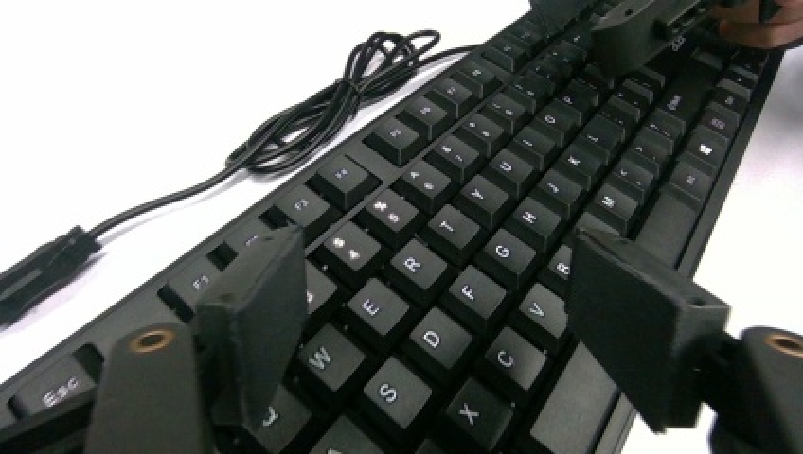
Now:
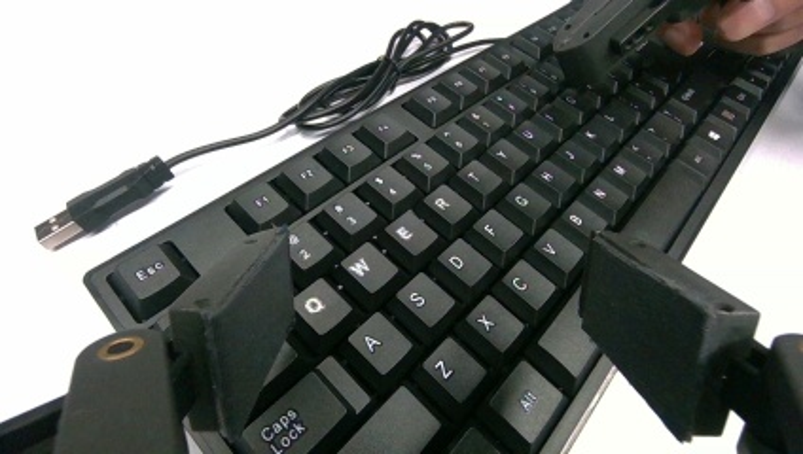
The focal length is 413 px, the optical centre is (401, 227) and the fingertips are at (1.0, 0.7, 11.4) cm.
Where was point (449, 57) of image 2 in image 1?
[415, 72]
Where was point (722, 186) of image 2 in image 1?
[716, 211]
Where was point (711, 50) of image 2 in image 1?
[694, 48]
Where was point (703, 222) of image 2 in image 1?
[697, 262]
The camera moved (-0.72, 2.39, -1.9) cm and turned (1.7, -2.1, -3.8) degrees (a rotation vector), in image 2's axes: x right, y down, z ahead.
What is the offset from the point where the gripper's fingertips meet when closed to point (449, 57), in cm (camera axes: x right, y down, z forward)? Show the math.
Match in image 1: (415, 72)
Lens distortion: small
With the camera's turn undone = (415, 72) rotated by (-1.7, 2.1, 3.8) degrees = (440, 87)
Shift in y = 87 − 57 = 30 px
Pixels from centre = 87 − 227 = -140 px
Depth = (focal length × move down − pixels from centre × move ahead) / shift = (413 × 2.39 − (-140) × (-1.9)) / 30 = (987.07 − 266) / 30 = 721.07 / 30 = 24.0 cm
Right of the camera = (x − centre x) × depth / focal length = (449 − 401) × 24.0 / 413 = 2.8 cm
Down from the camera = (y − centre y) × depth / focal length = (57 − 227) × 24.0 / 413 = -9.9 cm
From the fingertips = (right, down, depth) − fingertips = (2.8, -9.9, 24.0) − (1.0, 0.7, 11.4) = (1.8, -10.6, 12.6) cm
Between the fingers? no
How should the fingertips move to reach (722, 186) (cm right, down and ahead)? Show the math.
Match in image 1: (716, 211)
Lens distortion: small
With the camera's turn undone = (716, 211) rotated by (-1.7, 2.1, 3.8) degrees = (741, 245)
Shift in y = 245 − 186 = 59 px
Pixels from centre = 245 − 227 = 18 px
Depth = (focal length × move down − pixels from centre × move ahead) / shift = (413 × 2.39 − 18 × (-1.9)) / 59 = (987.07 − (-34.2)) / 59 = 1021.27 / 59 = 17.3 cm
Right of the camera ≈ 13.6 cm
Down from the camera ≈ -1.7 cm
From the fingertips = (right, down, depth) − fingertips = (13.6, -1.7, 17.3) − (1.0, 0.7, 11.4) = (12.6, -2.4, 5.9) cm
Between the fingers? no
